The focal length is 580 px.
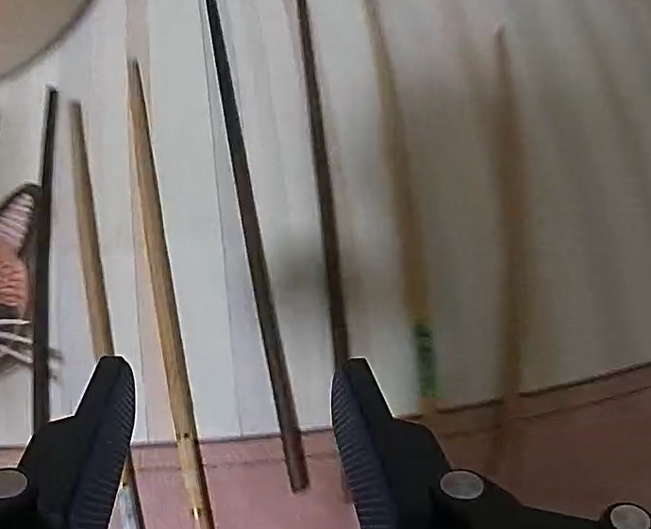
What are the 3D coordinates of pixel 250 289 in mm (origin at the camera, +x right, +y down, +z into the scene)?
(-31, 11, 238)

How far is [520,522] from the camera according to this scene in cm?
6.8

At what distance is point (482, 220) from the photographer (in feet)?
0.833

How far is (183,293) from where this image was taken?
0.233m

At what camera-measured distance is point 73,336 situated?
224 mm

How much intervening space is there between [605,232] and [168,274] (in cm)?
19.8

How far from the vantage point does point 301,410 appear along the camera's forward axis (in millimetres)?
229

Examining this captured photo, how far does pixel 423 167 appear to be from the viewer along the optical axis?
0.257 meters

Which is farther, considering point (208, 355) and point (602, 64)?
point (602, 64)

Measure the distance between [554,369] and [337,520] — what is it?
0.359ft

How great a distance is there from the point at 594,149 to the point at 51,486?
0.884ft

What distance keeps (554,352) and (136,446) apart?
17.8 cm

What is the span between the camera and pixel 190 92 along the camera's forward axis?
251 mm

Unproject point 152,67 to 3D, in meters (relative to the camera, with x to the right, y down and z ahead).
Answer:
(-0.079, -0.091, 0.251)

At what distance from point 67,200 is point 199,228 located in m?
0.061

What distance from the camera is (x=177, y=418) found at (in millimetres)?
223

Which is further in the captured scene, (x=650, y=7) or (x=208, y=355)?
(x=650, y=7)

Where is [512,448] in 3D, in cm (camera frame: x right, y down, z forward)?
(8.0, 7.7, 22.7)

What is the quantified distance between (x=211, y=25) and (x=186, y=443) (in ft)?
0.626

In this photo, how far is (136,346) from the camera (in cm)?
22.6
